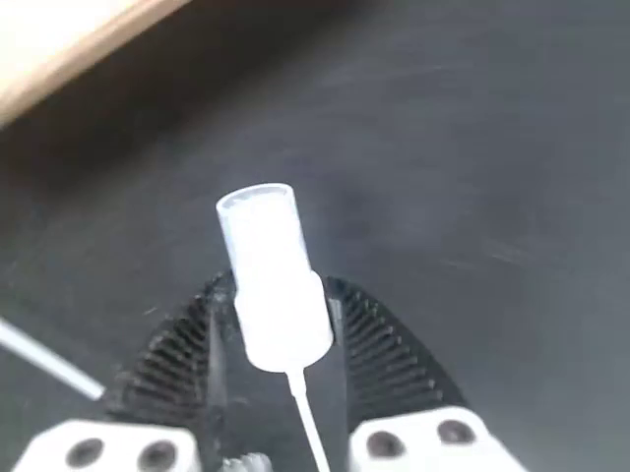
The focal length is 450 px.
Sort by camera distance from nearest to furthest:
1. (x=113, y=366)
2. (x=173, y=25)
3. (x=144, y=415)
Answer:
1. (x=144, y=415)
2. (x=173, y=25)
3. (x=113, y=366)

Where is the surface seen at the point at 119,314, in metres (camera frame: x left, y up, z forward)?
(0.071, -0.031, 0.168)

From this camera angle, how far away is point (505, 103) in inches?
6.54

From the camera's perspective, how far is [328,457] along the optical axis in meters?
0.215

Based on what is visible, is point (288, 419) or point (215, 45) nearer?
point (215, 45)

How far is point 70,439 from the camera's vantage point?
0.075 m

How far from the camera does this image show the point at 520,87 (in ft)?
0.540

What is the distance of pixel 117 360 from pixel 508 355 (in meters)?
0.173

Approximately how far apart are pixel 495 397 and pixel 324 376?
0.091 meters

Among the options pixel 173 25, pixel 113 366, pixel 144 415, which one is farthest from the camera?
pixel 113 366

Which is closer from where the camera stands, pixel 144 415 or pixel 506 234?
pixel 144 415

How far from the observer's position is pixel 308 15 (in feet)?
0.466

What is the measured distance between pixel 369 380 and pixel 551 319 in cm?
15.4

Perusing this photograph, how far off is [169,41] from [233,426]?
0.156 m

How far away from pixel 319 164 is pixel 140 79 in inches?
2.54

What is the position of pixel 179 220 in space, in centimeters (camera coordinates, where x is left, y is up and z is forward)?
(4.7, 0.3, 15.9)

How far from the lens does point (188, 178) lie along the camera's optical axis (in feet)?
0.507

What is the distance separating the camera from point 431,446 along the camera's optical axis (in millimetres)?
74

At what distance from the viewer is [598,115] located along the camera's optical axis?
17.5 centimetres

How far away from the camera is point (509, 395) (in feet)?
0.728

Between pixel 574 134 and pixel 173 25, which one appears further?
pixel 574 134

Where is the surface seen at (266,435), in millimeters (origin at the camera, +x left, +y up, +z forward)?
(20, -92, 202)
